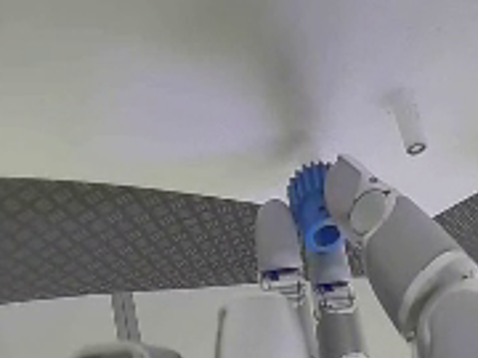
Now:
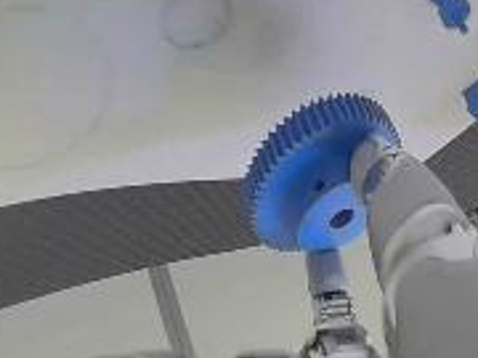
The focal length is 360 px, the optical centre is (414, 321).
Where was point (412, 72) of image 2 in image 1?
[472, 88]
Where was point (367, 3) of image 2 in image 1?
out of view
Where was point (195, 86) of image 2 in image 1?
[132, 2]
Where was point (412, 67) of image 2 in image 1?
[475, 80]
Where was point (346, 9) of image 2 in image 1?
out of view
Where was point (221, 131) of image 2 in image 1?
[176, 109]
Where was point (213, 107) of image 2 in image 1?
[164, 58]
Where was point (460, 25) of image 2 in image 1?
out of view
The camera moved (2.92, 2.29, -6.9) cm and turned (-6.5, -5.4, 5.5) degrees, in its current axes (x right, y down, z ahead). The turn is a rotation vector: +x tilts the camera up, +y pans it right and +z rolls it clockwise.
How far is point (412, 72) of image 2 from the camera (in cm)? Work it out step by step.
In image 1: (472, 88)
Lens distortion: too large to triangulate
Estimated depth ≈ 19.4 cm
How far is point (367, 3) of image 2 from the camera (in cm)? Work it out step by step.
In image 1: out of view, so can't triangulate
Estimated depth ≈ 12.9 cm
